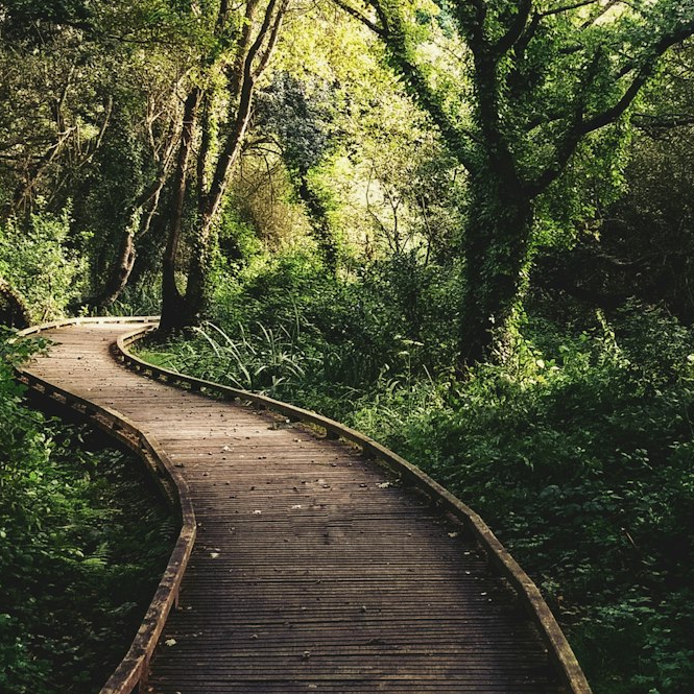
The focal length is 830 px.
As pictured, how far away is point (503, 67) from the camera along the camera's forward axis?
1396 cm

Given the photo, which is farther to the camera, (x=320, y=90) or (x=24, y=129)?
(x=320, y=90)

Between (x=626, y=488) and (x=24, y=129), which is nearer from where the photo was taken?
(x=626, y=488)

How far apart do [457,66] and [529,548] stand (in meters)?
13.1

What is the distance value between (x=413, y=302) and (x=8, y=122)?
8.12m

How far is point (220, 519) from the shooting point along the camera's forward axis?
8.19 metres

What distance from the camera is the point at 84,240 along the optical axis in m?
29.6

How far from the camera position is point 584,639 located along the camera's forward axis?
6.12 m

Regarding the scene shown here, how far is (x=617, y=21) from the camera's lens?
44.0 feet

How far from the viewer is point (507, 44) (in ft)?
42.4

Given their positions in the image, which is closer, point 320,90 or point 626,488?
point 626,488

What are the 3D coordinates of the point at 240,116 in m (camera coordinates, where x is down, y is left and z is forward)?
(-5.54, 2.56, 19.58)

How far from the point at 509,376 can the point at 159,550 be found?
7.14m

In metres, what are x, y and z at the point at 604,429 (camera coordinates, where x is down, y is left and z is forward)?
(0.93, -2.94, 9.65)

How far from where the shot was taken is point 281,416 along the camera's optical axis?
524 inches

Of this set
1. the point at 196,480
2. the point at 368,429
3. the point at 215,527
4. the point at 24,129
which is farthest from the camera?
the point at 24,129

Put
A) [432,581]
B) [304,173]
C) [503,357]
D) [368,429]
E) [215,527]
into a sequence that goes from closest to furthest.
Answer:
[432,581]
[215,527]
[368,429]
[503,357]
[304,173]

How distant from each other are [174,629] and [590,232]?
15.5m

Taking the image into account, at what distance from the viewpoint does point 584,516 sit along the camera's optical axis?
799 cm

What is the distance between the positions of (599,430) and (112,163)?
2218 cm

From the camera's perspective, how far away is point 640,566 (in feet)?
23.2

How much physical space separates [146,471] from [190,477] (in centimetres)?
96

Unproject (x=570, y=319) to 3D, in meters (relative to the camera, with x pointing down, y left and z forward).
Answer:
(-0.70, -5.62, 21.10)
